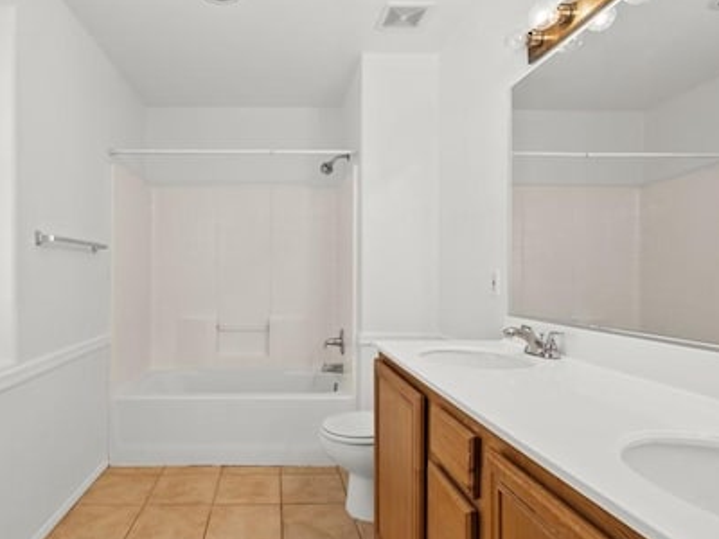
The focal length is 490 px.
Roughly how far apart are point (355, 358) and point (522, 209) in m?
1.37

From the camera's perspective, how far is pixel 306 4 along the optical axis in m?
2.22

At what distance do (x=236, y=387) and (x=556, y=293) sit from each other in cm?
238

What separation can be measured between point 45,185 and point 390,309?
5.97 feet

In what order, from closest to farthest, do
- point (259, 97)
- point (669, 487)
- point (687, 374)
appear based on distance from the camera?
point (669, 487) → point (687, 374) → point (259, 97)

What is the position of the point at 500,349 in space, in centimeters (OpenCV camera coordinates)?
(47, 28, 180)

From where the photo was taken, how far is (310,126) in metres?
3.58

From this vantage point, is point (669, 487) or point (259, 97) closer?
point (669, 487)

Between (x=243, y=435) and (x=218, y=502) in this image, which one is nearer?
(x=218, y=502)

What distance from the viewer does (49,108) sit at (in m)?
1.88

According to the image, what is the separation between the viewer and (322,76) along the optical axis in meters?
3.02

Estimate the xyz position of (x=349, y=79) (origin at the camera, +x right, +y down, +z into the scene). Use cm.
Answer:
(-9, -120, 312)

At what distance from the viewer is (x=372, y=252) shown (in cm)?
276

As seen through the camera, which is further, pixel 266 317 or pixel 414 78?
pixel 266 317

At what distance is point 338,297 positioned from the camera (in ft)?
11.7

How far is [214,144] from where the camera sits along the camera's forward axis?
3476mm

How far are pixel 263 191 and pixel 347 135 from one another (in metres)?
0.75

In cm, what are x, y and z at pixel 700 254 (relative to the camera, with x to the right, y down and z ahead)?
(73, -3, 120)

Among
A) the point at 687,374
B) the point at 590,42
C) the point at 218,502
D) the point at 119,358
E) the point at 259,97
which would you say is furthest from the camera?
the point at 259,97

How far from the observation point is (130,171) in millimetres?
2967

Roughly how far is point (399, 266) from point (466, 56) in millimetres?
1093

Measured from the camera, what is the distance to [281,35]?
8.12 ft

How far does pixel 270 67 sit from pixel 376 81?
2.10 ft
